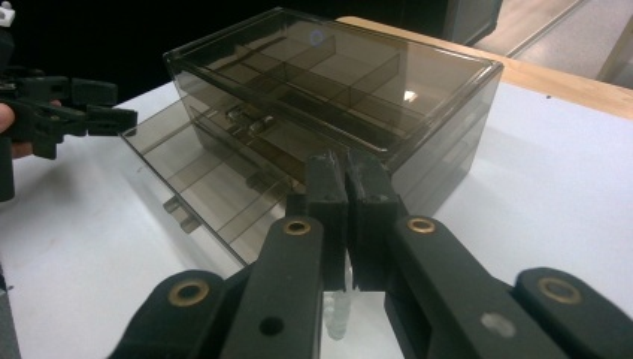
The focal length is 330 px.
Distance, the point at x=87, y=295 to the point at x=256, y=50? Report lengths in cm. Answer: I get 25.8 cm.
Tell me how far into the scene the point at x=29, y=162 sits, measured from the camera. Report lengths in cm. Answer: It's 35.9 cm away.
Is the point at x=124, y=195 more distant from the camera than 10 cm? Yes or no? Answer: Yes.
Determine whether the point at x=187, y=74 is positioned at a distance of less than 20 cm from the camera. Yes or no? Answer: No.
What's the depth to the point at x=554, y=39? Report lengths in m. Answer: About 1.956 m.
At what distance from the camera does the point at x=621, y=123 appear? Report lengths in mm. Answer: Around 312 mm.
